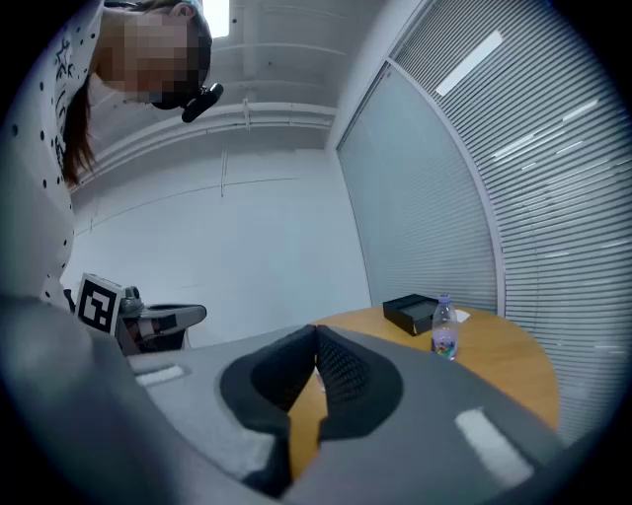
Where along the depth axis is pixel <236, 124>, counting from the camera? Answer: 1.233 metres.
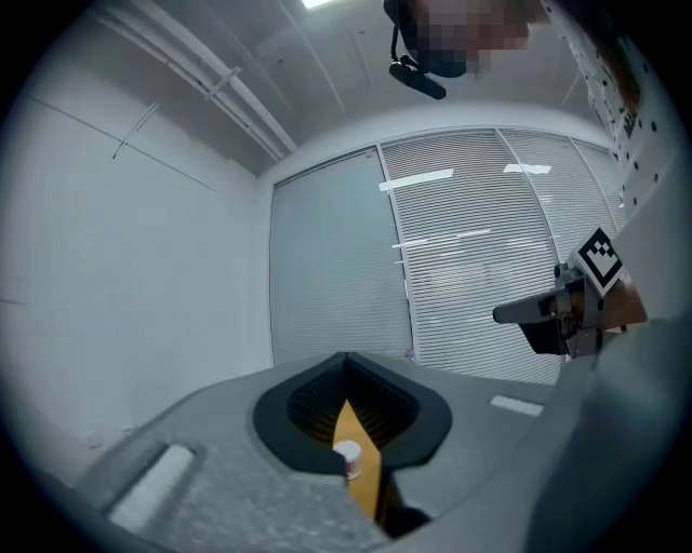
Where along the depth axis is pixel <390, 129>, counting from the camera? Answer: 1.160 metres.
